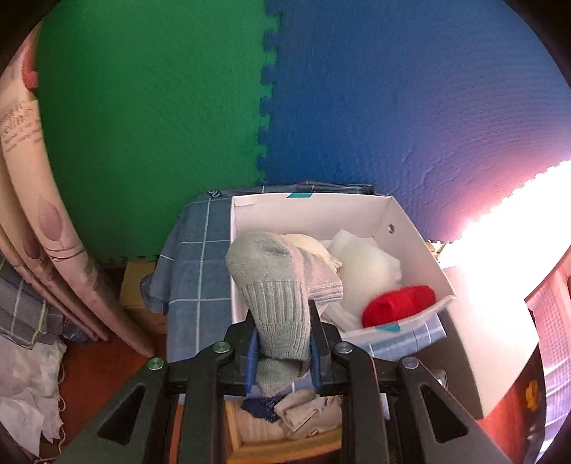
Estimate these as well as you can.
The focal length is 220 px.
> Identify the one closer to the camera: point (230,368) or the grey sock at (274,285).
Point (230,368)
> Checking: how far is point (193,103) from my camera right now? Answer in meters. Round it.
0.35 m
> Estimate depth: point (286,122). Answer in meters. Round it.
0.42 m
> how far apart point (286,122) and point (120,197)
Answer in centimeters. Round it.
48 cm
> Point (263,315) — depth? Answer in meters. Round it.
0.09 m
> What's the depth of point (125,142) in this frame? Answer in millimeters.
376 mm
